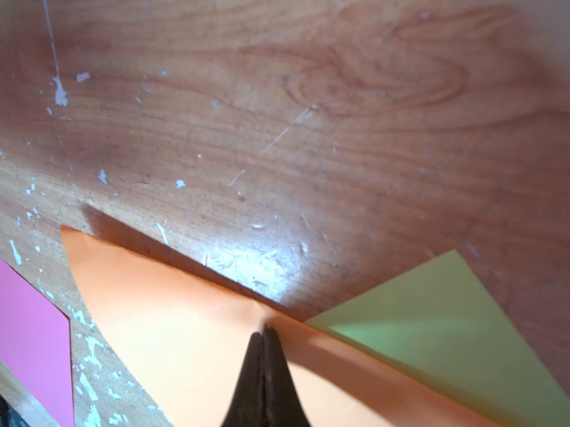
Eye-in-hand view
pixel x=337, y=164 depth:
0.076 m.
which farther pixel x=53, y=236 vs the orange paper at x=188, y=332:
Pixel x=53, y=236.
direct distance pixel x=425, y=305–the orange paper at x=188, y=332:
0.101 m.
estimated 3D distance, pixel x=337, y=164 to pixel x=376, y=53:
0.029 m.
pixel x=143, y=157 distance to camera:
0.102 m.
